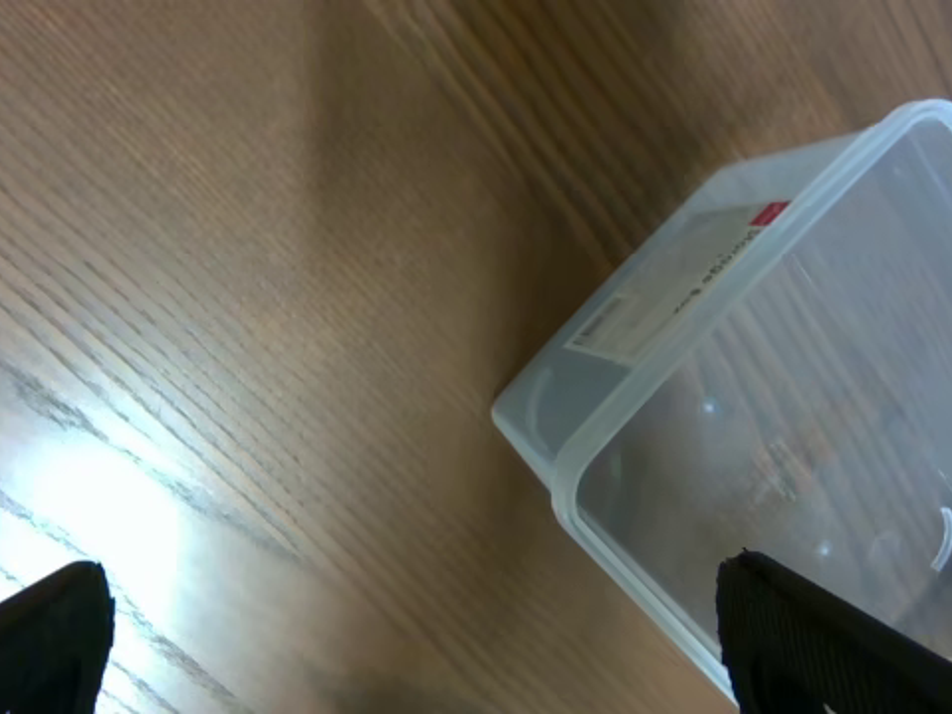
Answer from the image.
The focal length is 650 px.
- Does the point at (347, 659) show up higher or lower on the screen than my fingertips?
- Lower
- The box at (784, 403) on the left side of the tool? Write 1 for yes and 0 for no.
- 0
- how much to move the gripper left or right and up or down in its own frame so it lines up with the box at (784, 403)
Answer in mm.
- 181 millimetres right; 94 millimetres down
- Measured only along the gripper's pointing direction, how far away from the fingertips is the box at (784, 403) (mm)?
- Around 217 millimetres
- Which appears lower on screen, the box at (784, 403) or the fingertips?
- The fingertips
